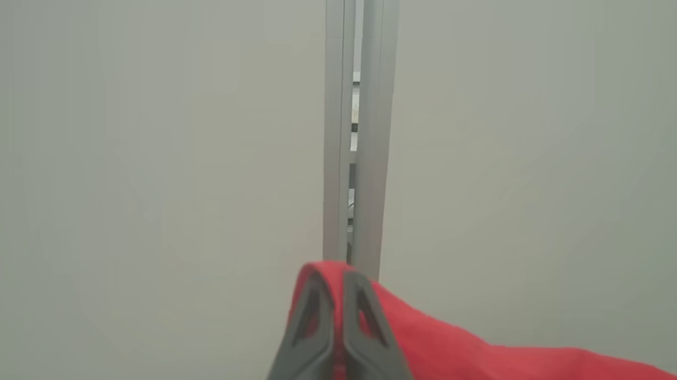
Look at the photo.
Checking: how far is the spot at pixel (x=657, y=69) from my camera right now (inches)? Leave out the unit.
21.1

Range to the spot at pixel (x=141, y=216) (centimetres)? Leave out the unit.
42.3

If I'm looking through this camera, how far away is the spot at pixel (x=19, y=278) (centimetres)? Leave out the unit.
40.7

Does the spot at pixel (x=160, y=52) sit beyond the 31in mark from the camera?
nope

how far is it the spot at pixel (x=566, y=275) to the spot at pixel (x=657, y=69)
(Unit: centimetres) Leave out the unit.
29.7

